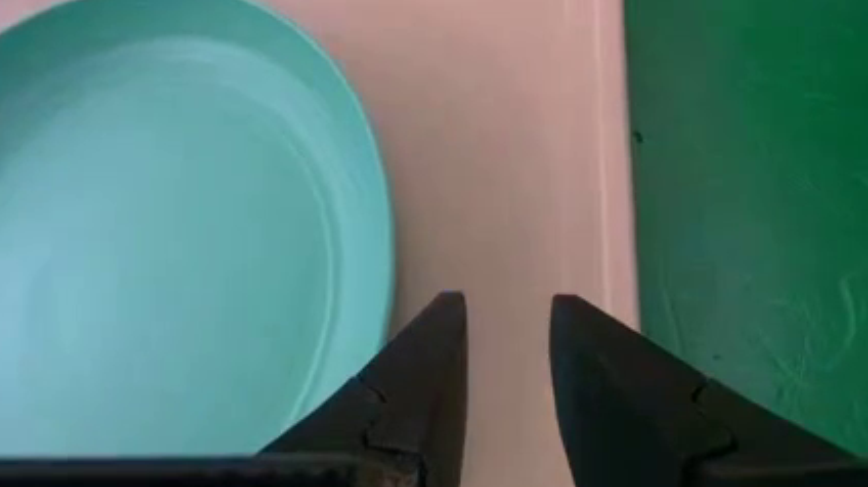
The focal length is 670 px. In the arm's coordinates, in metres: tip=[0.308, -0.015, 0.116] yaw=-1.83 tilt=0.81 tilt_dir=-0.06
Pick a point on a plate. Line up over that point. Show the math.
Plate: at (97, 281)
Spot straight below the gripper: (562, 423)
Gap right in the picture ≈ -0.193 m
Gap up in the picture ≈ 0.062 m
Picture right, in the arm's axes = (cos(yaw), sin(yaw)) = (cos(-1.83), sin(-1.83)) = (-0.256, -0.967)
Picture up, in the arm's axes = (-sin(yaw), cos(yaw)) = (0.967, -0.256)
Move = gap right · picture right + gap up · picture up = -0.193 · (-0.256, -0.967) + 0.062 · (0.967, -0.256) = (0.109, 0.171) m
Target = tip + move = (0.308, -0.015) + (0.109, 0.171) = (0.417, 0.156) m
Length of the move = √(0.109² + 0.171²) = 0.203 m
Already lined up (within 0.02 m)? 0.203 ≥ 0.02, so no
